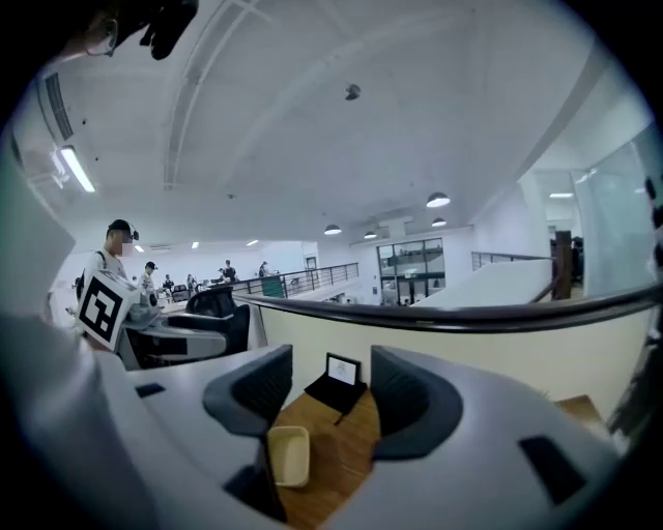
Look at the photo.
Between point (332, 137) and point (329, 176), the one closer to the camera is point (332, 137).
Given point (305, 383) and point (291, 244), the farther one from the lens is point (291, 244).
As the crow flies, point (364, 326) to point (366, 362) is 14 cm.
The camera is separated from point (247, 207) by 369 cm.
The estimated distance from point (332, 137) to point (329, 176) is 114 cm.
Relative to the camera, point (364, 326) sits at a depth of 49 cm.
The straight-line distance between point (305, 383) and point (247, 207) is 429 cm.
